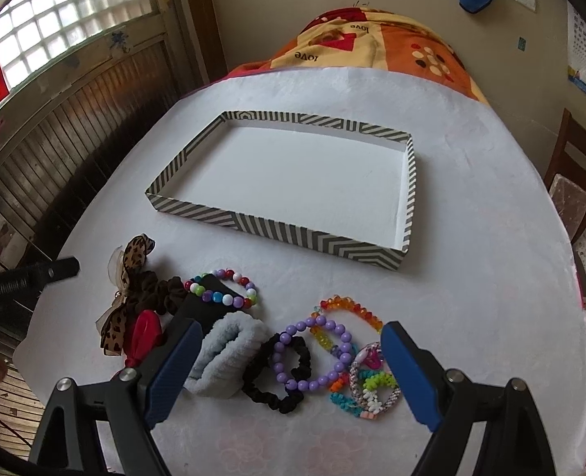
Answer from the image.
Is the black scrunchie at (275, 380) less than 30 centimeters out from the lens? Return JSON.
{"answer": true}

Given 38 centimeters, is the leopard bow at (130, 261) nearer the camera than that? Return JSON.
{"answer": true}

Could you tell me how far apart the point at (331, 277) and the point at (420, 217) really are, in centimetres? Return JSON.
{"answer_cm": 14.0}

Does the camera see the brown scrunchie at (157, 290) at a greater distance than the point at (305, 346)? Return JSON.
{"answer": true}

